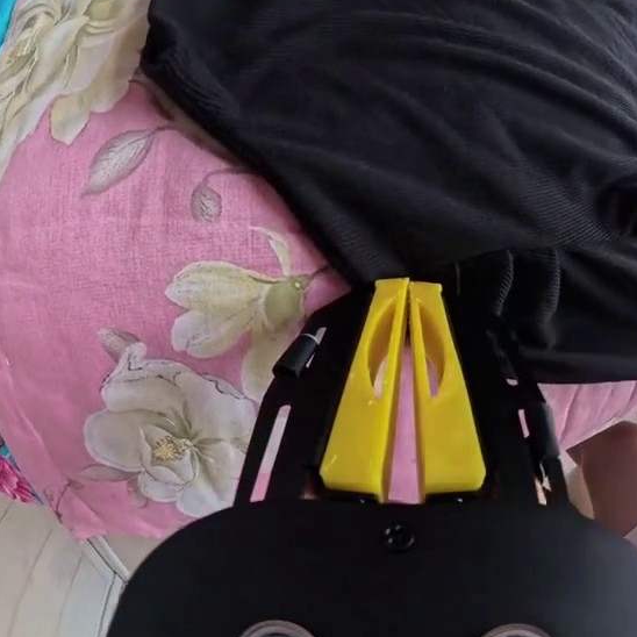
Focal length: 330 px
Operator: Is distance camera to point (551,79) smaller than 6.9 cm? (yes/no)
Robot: No.
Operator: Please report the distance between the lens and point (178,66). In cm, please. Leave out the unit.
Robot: 11.0
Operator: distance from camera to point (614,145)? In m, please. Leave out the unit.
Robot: 0.134
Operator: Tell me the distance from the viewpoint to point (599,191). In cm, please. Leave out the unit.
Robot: 14.3
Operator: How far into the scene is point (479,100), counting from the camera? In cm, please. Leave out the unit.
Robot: 12.9
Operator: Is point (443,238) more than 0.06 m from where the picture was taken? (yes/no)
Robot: Yes.
